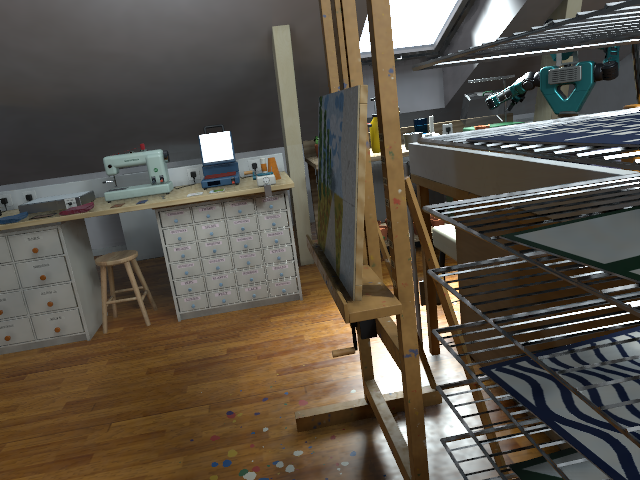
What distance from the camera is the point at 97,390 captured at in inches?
96.33

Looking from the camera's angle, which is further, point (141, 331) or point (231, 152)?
point (231, 152)

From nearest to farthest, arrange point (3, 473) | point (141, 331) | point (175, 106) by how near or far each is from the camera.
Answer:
1. point (3, 473)
2. point (141, 331)
3. point (175, 106)

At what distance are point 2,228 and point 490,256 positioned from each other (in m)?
2.576

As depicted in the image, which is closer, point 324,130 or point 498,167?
point 498,167

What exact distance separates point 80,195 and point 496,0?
3224 millimetres

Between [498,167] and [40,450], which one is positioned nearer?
[498,167]

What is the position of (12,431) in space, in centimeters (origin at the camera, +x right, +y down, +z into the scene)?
(-133.5, 83.1, 218.7)

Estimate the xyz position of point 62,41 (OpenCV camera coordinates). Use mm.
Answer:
(-1497, -1154, 2928)

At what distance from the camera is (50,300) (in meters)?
2.973

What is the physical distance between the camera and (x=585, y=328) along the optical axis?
4.673ft

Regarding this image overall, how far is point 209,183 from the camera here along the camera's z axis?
315.7cm

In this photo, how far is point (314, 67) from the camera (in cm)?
374.5

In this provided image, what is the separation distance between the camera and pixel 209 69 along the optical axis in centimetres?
351.4

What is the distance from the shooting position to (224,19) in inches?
117.70

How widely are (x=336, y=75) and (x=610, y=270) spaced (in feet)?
4.674

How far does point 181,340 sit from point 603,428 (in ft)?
8.852

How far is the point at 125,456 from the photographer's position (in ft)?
6.291

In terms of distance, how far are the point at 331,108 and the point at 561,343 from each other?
1.004 metres

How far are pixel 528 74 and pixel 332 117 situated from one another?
2335 mm

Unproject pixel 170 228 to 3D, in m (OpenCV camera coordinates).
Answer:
(-0.905, -0.070, 3.049)

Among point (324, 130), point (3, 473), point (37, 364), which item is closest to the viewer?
point (324, 130)

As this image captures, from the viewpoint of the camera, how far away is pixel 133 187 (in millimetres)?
3202
